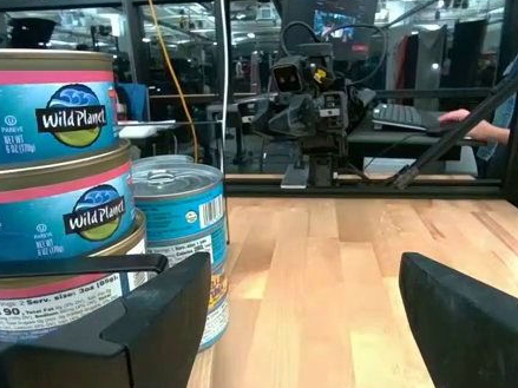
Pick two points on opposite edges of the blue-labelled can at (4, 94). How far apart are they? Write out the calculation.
Actual size ≈ 4.0 cm
Opposite edges: (4, 50), (4, 164)
Apparent size = 164 - 50 = 114 px
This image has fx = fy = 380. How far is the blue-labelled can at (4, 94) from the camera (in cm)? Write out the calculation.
Depth = focal length × actual size / apparent size = 380 × 4.0 / 114 = 13.3 cm
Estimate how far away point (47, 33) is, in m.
2.489
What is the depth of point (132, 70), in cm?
243.2
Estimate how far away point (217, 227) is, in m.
0.280
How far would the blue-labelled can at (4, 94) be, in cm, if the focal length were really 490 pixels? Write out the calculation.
Depth = focal length × actual size / apparent size = 490 × 4.0 / 114 = 17.2 cm
